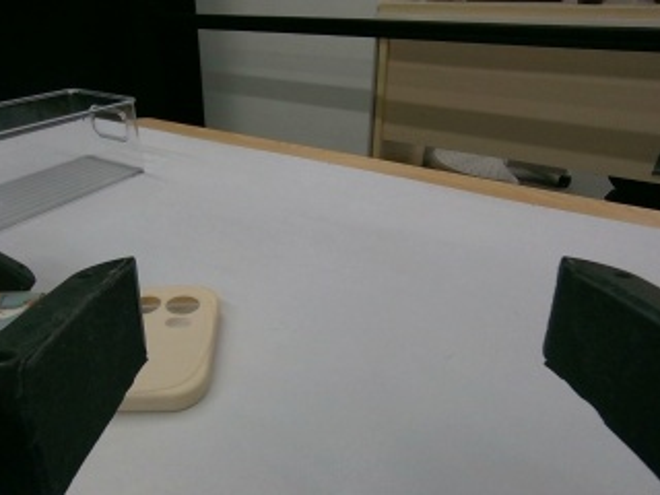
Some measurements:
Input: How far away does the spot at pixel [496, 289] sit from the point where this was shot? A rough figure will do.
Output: Approx. 0.3 meters.
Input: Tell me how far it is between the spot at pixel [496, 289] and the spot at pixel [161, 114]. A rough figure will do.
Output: Approx. 1.5 meters.
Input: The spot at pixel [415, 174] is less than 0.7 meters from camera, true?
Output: Yes.
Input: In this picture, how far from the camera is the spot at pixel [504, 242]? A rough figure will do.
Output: Approx. 0.3 meters.
